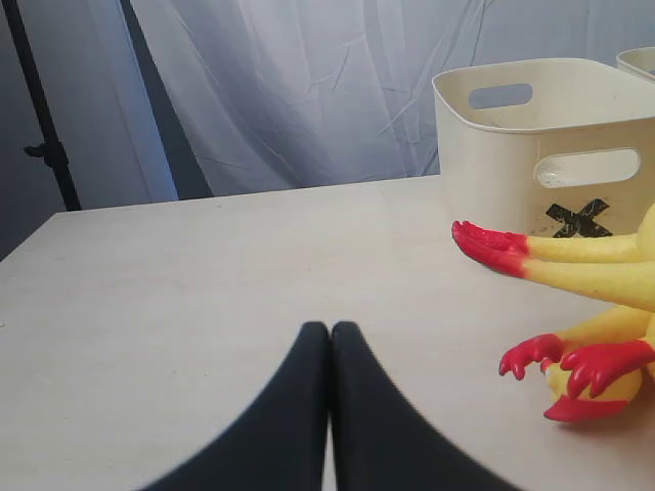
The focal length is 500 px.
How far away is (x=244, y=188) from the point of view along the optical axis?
3.290 ft

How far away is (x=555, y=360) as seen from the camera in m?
0.289

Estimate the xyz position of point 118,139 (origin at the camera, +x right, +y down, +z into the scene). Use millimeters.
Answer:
(-402, -160, 982)

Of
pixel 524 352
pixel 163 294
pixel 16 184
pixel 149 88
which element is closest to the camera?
pixel 524 352

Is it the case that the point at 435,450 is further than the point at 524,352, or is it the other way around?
the point at 524,352

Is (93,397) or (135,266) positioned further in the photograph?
(135,266)

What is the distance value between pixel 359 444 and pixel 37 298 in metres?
0.553

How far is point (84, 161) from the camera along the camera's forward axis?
1023 mm

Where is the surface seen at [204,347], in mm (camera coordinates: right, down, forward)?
(-103, 106, 429)

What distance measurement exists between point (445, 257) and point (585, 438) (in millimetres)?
220

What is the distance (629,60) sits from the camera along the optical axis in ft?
1.881

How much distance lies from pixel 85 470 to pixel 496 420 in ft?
0.892

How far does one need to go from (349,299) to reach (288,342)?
0.243ft

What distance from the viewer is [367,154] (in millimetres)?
859

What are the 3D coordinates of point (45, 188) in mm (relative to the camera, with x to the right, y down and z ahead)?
(-565, -68, 1026)

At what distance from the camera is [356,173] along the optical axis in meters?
0.887

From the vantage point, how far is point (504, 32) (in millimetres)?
726

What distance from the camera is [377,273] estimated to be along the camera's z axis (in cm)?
49.5

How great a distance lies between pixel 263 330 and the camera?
0.438 m

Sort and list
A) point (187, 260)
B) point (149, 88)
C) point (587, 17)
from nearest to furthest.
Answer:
point (187, 260) → point (587, 17) → point (149, 88)

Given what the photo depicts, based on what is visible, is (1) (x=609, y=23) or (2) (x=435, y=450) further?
(1) (x=609, y=23)

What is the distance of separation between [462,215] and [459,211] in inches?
0.70

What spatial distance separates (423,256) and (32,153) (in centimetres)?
62.0
